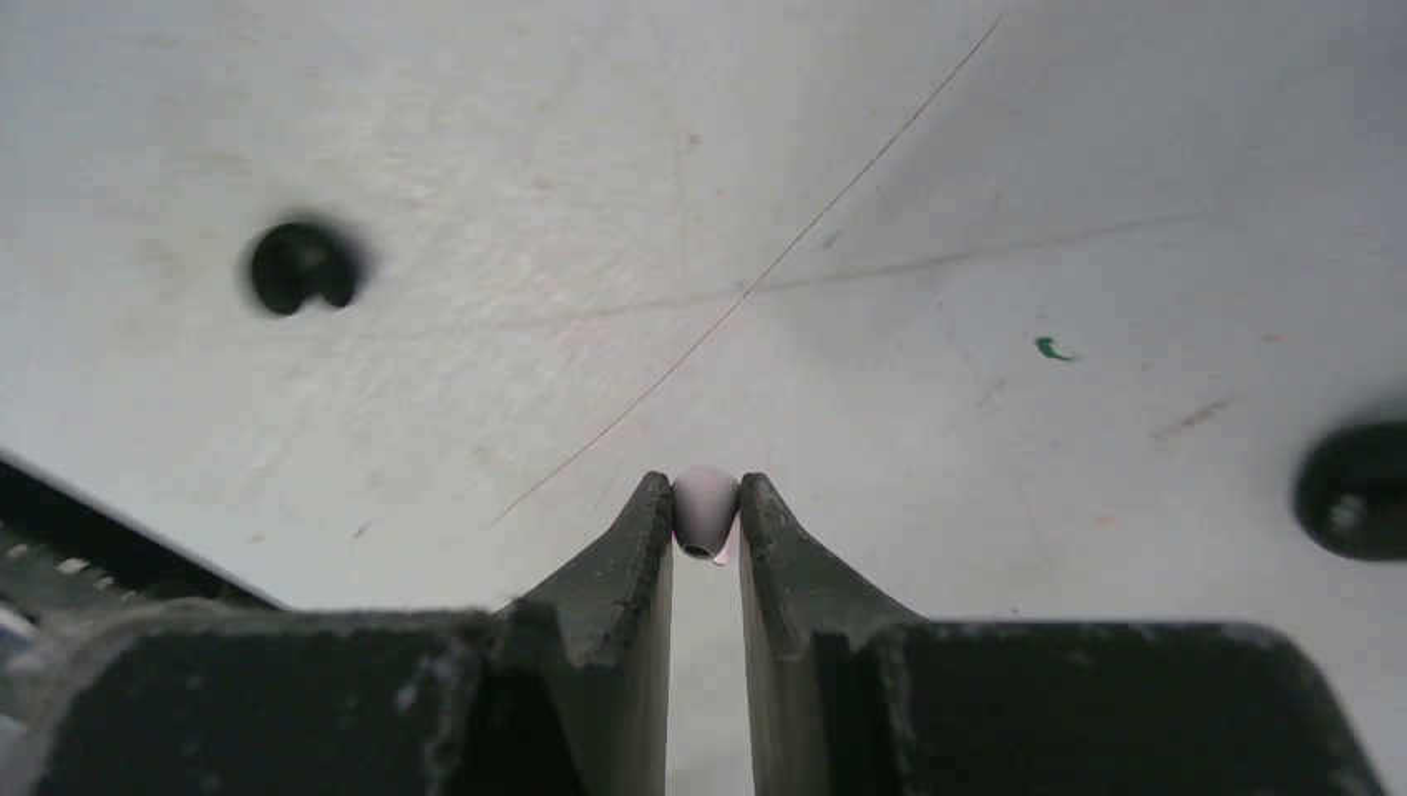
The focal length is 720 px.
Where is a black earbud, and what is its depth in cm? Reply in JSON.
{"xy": [302, 267], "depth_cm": 17.6}
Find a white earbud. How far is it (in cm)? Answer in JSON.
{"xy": [705, 516], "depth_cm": 13.8}
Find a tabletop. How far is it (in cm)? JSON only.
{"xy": [929, 199], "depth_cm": 16.2}
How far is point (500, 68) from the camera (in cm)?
15.3
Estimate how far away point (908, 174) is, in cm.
16.0
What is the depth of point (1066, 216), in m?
0.162
